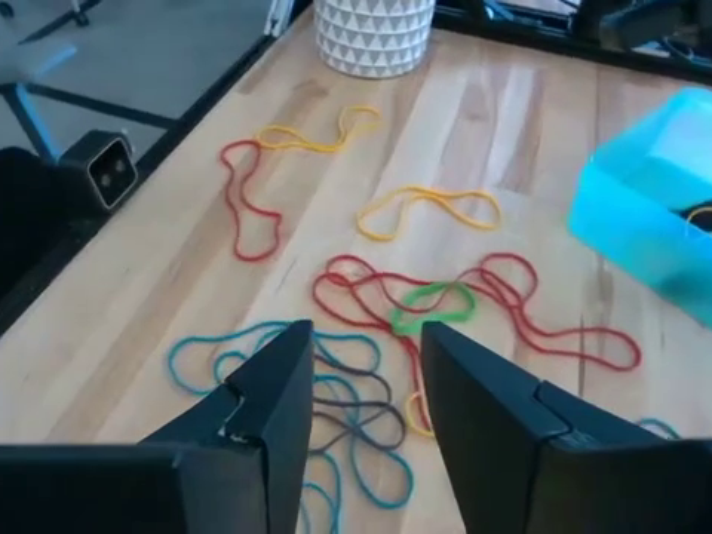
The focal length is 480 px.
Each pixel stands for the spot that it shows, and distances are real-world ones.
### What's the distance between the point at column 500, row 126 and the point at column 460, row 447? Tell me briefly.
It's about 46.1 centimeters.

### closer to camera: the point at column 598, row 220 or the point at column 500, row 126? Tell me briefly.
The point at column 598, row 220 is closer.

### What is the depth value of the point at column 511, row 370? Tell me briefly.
Roughly 8.1 centimeters.

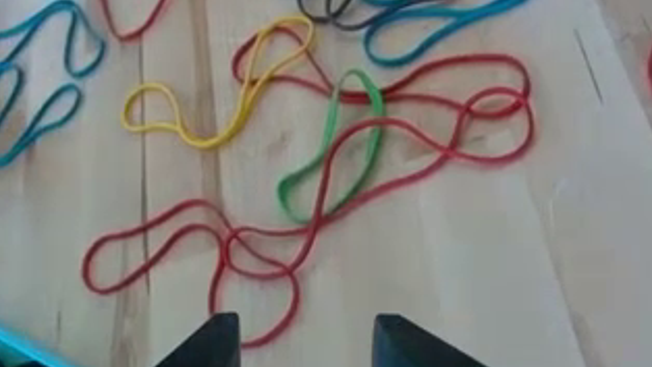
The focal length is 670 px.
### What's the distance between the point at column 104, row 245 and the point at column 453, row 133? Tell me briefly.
It's about 17.9 centimeters.

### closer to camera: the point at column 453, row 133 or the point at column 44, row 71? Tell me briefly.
The point at column 453, row 133 is closer.

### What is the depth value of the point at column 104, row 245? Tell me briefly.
Roughly 33.3 centimeters.

